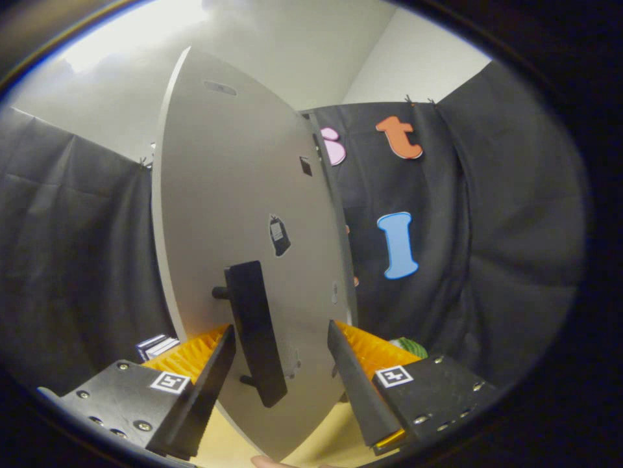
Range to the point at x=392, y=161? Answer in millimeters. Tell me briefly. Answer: In this image, the depth of the point at x=392, y=161 is roughly 857 mm.
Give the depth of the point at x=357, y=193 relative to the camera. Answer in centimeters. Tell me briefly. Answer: The point at x=357, y=193 sits 89.9 cm from the camera.
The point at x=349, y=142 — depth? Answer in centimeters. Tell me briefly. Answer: The distance between the lens and the point at x=349, y=142 is 89.4 cm.
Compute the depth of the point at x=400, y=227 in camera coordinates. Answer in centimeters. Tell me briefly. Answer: In camera coordinates, the point at x=400, y=227 has a depth of 86.6 cm.
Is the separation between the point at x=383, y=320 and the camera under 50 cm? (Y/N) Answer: N
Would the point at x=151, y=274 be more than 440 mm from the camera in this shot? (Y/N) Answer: Y
